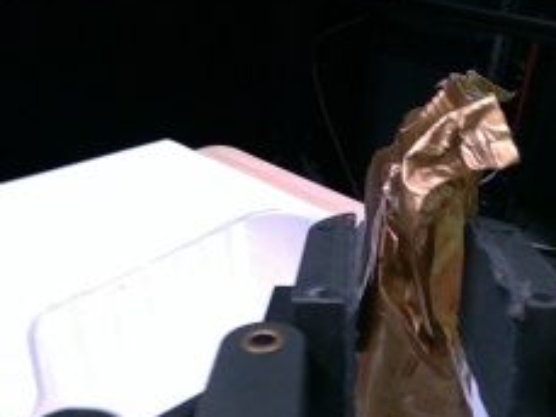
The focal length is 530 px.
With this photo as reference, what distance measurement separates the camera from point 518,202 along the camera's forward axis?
169.8cm

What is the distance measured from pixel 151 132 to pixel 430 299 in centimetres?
111.4

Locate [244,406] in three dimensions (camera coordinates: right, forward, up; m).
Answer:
(-0.004, 0.059, -0.022)

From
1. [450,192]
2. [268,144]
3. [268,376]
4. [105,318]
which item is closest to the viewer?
[268,376]

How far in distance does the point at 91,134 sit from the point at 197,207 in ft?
2.21

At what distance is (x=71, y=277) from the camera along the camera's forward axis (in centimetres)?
36.9

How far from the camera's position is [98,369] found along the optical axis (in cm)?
21.9

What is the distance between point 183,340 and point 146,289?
0.126 feet

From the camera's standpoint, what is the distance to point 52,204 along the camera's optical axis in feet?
1.51

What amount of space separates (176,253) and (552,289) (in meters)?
0.18

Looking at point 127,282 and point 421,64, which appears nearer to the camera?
point 127,282

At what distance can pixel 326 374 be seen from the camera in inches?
3.03

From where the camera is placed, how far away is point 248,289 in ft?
0.88

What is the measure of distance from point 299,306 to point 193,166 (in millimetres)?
464

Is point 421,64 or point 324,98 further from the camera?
point 324,98

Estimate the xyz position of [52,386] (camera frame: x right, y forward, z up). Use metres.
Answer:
(-0.081, 0.205, -0.065)

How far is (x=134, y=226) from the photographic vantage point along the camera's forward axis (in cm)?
42.8

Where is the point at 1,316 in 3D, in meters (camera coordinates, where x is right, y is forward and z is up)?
(-0.161, 0.337, -0.064)

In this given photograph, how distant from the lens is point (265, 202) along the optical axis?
1.514 ft

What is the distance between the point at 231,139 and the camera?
1336 millimetres

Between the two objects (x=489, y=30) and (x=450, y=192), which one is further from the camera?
(x=489, y=30)

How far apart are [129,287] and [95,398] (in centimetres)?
4.7

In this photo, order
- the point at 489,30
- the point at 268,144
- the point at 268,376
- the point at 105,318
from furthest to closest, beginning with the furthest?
the point at 268,144 → the point at 489,30 → the point at 105,318 → the point at 268,376
